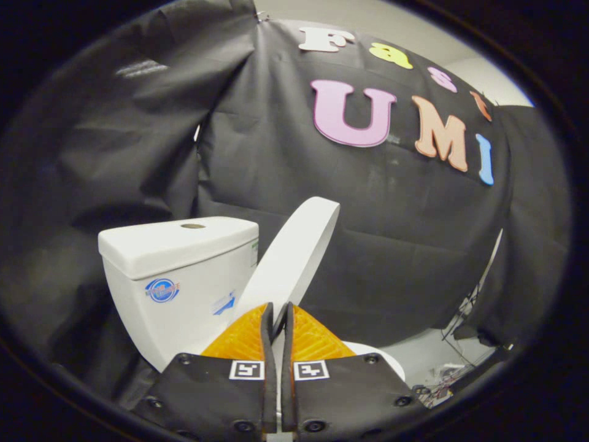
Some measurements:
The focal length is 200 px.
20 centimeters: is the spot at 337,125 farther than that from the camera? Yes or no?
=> Yes
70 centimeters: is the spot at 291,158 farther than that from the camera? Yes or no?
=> No
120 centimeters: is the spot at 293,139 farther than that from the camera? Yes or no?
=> No
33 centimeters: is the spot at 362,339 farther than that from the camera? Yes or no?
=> Yes
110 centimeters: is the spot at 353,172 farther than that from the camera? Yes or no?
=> No
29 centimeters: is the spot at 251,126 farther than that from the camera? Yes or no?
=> Yes
